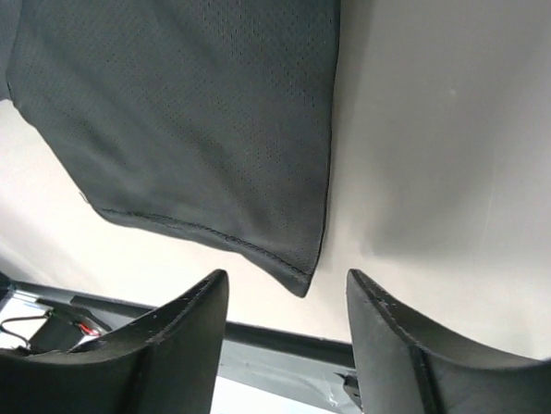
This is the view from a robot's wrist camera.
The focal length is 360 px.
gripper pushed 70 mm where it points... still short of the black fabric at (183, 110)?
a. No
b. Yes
a
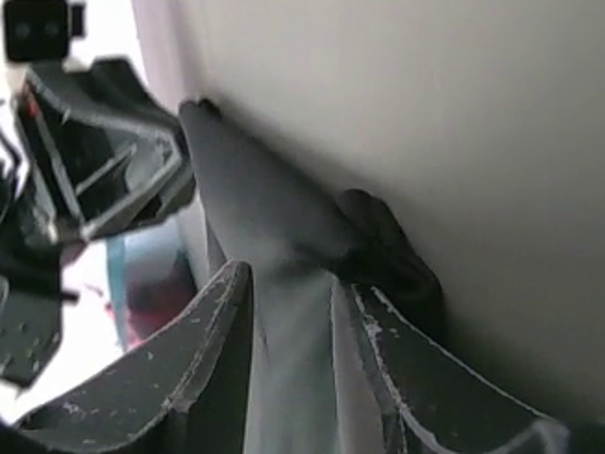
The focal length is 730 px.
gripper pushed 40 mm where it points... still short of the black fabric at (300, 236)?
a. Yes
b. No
b
